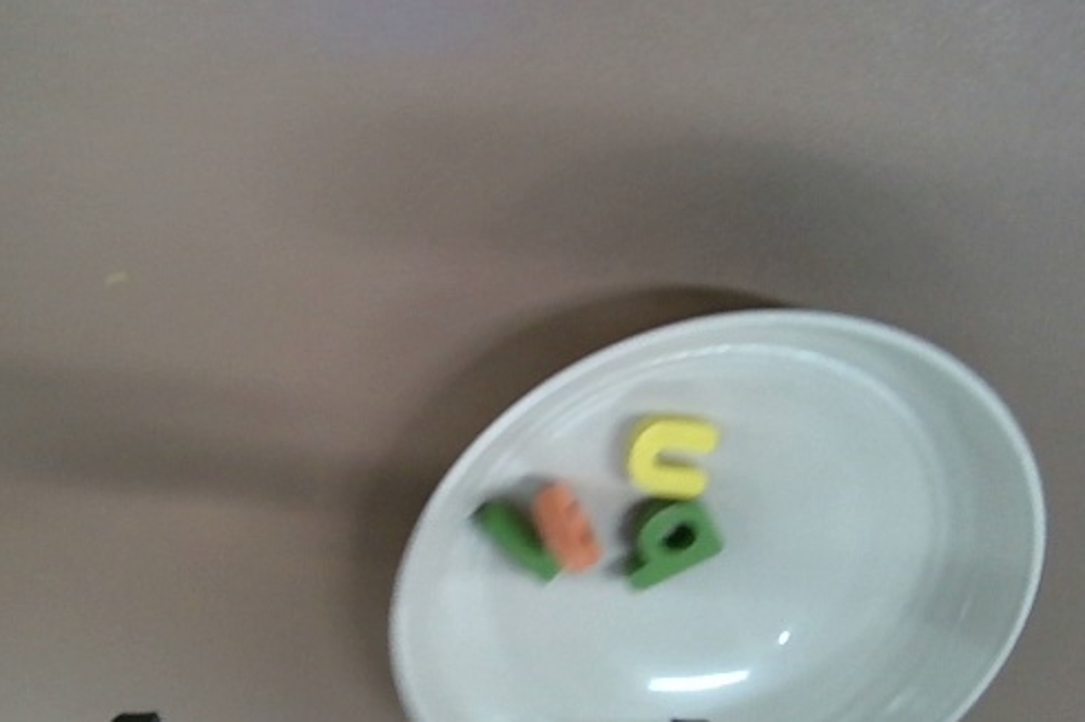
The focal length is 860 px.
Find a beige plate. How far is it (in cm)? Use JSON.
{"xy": [873, 623], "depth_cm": 28.8}
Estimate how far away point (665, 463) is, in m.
0.257
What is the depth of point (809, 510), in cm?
26.9
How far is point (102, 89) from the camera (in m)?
0.206
